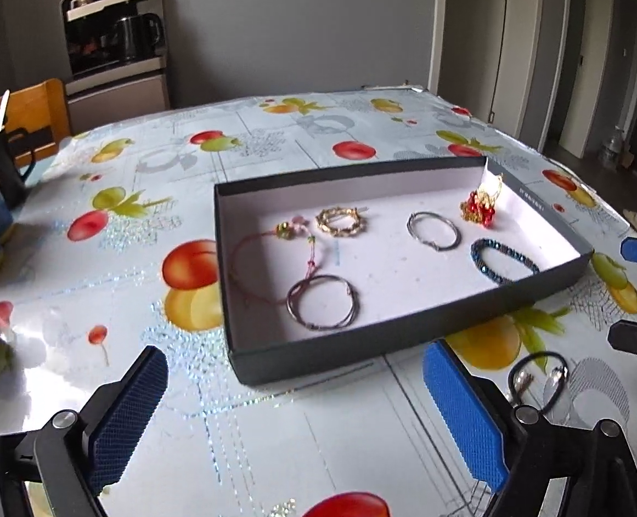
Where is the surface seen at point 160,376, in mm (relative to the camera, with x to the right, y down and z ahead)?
(-52, 40, 99)

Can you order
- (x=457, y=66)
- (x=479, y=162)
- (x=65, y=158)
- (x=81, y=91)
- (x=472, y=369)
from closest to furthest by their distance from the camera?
(x=472, y=369), (x=479, y=162), (x=65, y=158), (x=81, y=91), (x=457, y=66)

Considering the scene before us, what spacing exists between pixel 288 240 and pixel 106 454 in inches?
8.99

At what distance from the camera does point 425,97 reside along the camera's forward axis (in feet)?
2.127

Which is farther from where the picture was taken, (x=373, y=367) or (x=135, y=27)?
(x=135, y=27)

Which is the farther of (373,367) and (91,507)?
(373,367)

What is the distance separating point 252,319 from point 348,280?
0.244 feet

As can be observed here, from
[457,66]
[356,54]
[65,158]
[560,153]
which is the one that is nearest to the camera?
[65,158]

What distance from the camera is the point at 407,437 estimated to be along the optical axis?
16.2cm

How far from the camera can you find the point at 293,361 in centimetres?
17.4

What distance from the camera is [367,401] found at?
0.590ft

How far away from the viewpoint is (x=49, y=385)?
0.165 metres

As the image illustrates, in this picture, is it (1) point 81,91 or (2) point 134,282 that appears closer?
(2) point 134,282

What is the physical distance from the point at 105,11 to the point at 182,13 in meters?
0.315

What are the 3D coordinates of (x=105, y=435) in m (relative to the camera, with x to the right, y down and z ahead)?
(-0.051, 0.043, 0.061)

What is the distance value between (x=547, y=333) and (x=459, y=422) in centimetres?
18.5

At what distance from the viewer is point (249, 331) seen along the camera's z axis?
0.211 m

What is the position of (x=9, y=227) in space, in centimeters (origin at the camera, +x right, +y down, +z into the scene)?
(-37.0, -3.7, 27.8)

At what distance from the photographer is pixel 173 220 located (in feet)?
0.996

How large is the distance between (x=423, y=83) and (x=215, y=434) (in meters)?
1.838

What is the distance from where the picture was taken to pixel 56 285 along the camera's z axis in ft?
0.767

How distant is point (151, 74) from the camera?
847mm

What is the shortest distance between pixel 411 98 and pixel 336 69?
92.2 centimetres
